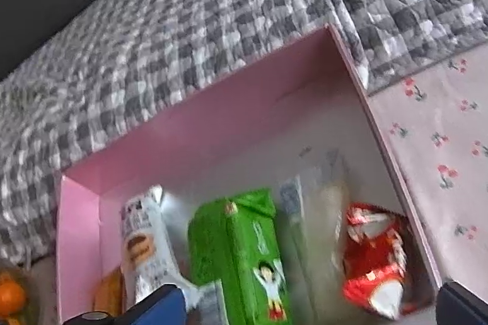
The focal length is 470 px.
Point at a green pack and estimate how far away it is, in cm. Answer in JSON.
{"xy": [232, 235], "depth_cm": 26.1}
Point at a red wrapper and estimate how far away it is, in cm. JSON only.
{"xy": [375, 249], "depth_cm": 23.2}
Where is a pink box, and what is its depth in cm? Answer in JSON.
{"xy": [246, 132], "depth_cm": 34.7}
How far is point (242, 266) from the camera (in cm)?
25.1
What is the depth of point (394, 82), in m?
0.339
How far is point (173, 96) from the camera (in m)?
0.383
